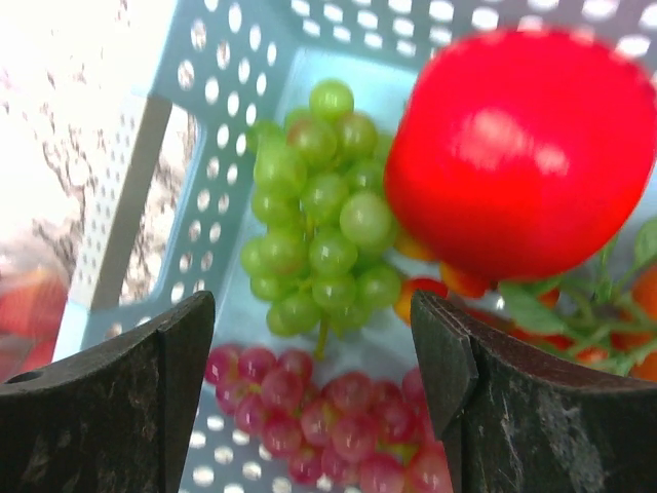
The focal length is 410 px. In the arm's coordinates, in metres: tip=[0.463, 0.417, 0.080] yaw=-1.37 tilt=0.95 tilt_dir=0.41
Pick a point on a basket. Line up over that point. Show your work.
Basket: at (240, 62)
Spot straight below the gripper: (318, 296)
Error right in the picture ≈ -0.034 m
Error up in the picture ≈ 0.099 m
Picture right, in the arm's axes = (cos(yaw), sin(yaw)) = (cos(-1.37), sin(-1.37)) = (0.199, -0.980)
Picture up, in the arm's axes = (-sin(yaw), cos(yaw)) = (0.980, 0.199)
Move = error right * picture right + error up * picture up = -0.034 * (0.199, -0.980) + 0.099 * (0.980, 0.199) = (0.090, 0.053) m
Target = tip + move = (0.463, 0.417) + (0.090, 0.053) = (0.553, 0.470) m
Distance to move = sqrt(0.090^2 + 0.053^2) = 0.104 m
Already lined up (within 0.02 m)? 0.104 >= 0.02, so no
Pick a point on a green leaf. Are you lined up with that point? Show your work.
Green leaf: at (528, 312)
Spot straight below the gripper: (318, 296)
Error right in the picture ≈ 0.074 m
Error up in the picture ≈ -0.004 m
Picture right, in the arm's axes = (cos(yaw), sin(yaw)) = (cos(-1.37), sin(-1.37)) = (0.199, -0.980)
Picture up, in the arm's axes = (-sin(yaw), cos(yaw)) = (0.980, 0.199)
Move = error right * picture right + error up * picture up = 0.074 * (0.199, -0.980) + (-0.004) * (0.980, 0.199) = (0.011, -0.073) m
Target = tip + move = (0.463, 0.417) + (0.011, -0.073) = (0.474, 0.344) m
Distance to move = sqrt(0.011^2 + (-0.073)^2) = 0.074 m
Lined up (within 0.02 m)? 0.074 >= 0.02, so no
